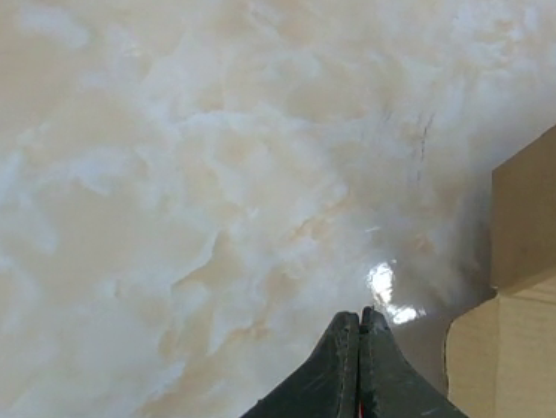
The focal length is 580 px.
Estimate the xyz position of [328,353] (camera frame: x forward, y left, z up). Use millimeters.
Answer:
(110, -10, -28)

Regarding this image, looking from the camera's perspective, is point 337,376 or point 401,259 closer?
point 337,376

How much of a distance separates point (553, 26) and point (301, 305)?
0.610ft

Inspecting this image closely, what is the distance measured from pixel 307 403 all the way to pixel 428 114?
7.49 inches

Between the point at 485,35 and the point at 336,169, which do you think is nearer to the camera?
the point at 336,169

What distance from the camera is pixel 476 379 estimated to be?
20.3cm

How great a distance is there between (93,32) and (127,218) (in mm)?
74

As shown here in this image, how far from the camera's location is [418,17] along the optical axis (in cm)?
26.3

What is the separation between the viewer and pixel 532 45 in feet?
0.89

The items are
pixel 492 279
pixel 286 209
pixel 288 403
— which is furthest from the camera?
pixel 286 209

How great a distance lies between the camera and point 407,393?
88mm

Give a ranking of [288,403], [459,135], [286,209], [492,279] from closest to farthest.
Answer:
1. [288,403]
2. [492,279]
3. [286,209]
4. [459,135]

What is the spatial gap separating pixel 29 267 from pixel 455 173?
16.9 cm

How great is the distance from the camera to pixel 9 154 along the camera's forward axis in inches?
8.68

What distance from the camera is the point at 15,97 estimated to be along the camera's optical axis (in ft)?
0.74

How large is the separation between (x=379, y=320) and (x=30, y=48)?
0.563 feet

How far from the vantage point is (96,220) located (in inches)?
8.61

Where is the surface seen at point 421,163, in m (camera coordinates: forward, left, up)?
(0.244, -0.061, 0.019)

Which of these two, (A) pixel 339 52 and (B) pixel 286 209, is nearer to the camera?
(B) pixel 286 209

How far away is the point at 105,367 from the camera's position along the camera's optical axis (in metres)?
0.21

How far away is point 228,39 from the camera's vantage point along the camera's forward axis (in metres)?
0.24

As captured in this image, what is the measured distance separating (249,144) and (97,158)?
0.06 meters

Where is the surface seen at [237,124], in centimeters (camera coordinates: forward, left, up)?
(23.6, 1.5, 3.3)
